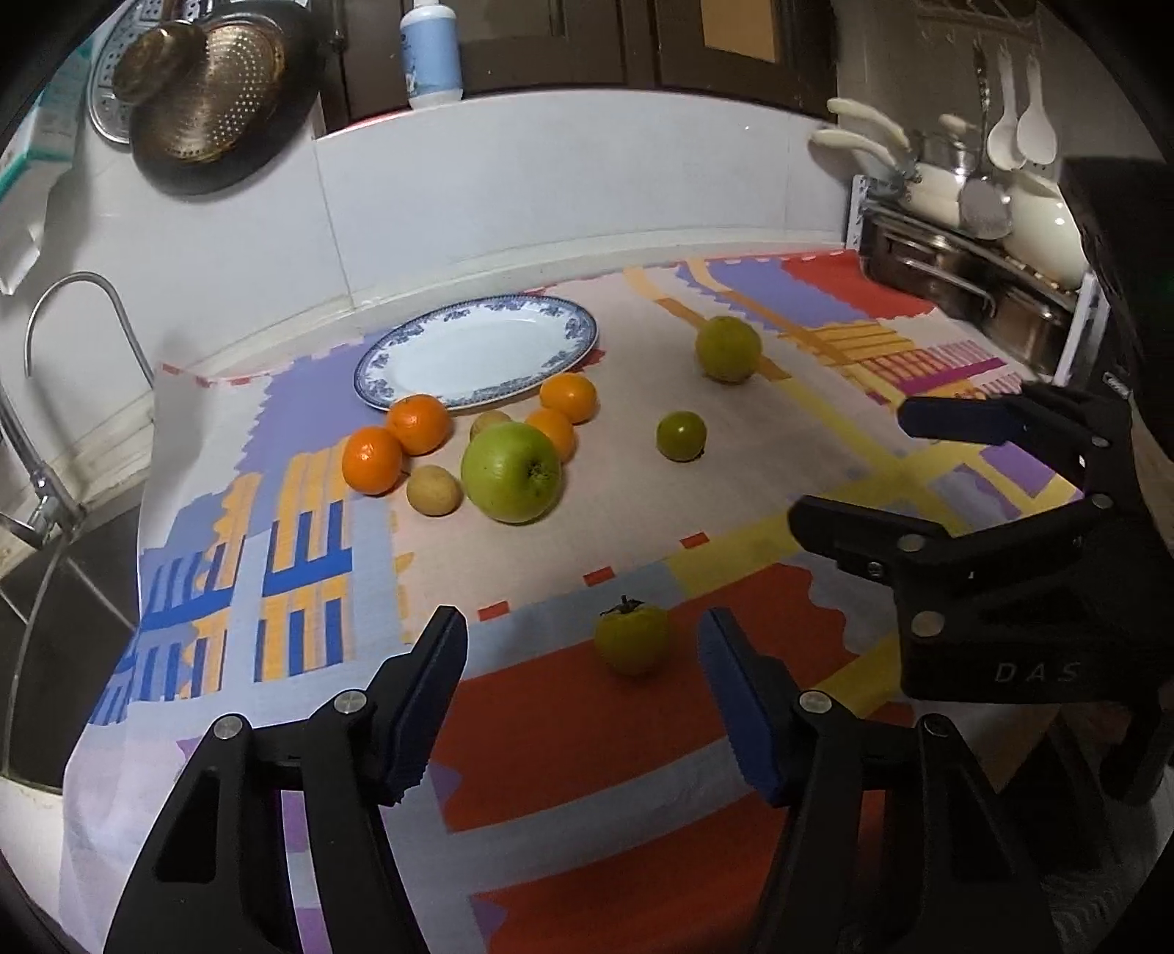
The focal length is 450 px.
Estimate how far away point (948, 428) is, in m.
0.140
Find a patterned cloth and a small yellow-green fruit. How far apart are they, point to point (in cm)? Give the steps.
Patterned cloth: pixel (557, 734), depth: about 15.2 cm
Small yellow-green fruit: pixel (630, 637), depth: about 15.6 cm
Difference in the image plane: about 4.6 cm
Depth difference = 15.6 - 15.2 = 0.4 cm
Straight-line distance = sqrt(difference in the image plane^2 + depth difference^2) = sqrt(4.6^2 + 0.4^2) = 4.6 cm
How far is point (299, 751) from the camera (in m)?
0.062
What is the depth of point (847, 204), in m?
0.515
